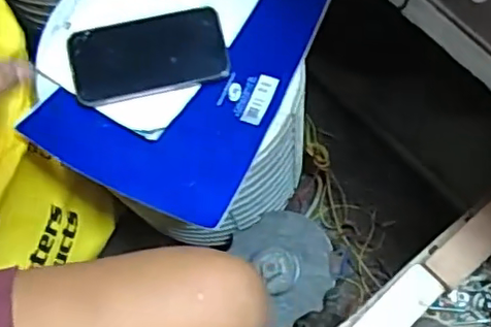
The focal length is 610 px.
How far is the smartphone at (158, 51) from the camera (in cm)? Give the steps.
Edges: (71, 72), (224, 40)
Real size across the line of sight ≈ 16.5 cm
Apparent size = √((224 − 71)² + (72 − 40)²) = 156 px
Distance = focal length × real size / apparent size = 610 × 16.5 / 156 = 64.5 cm
